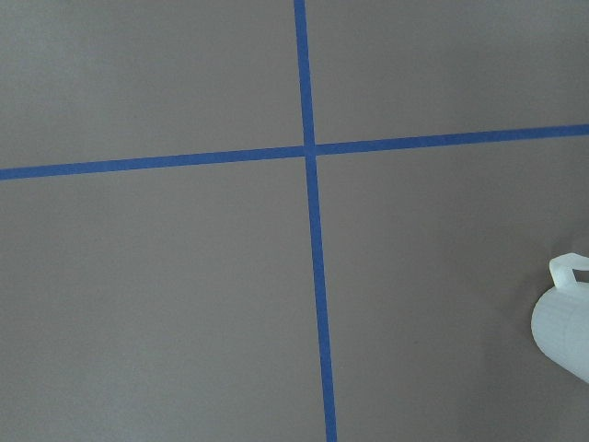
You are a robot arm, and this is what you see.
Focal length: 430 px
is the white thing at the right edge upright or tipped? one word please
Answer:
tipped
Which of the cup at (563, 323) and the spot at (80, 247) is the camera farther from?
Answer:
The spot at (80, 247) is more distant.
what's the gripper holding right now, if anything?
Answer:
nothing that i can see
How far away does the spot at (5, 291) sit from the point where this was shot?
Answer:
Somewhere near 400 mm.
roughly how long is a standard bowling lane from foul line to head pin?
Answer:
about 60 feet
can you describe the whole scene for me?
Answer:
it's a plain grey surface seen from above, with two blue lines crossing near the upper middle. a white, cup-like object with a small handle is partly cut off at the right edge. the rest of the surface is empty.
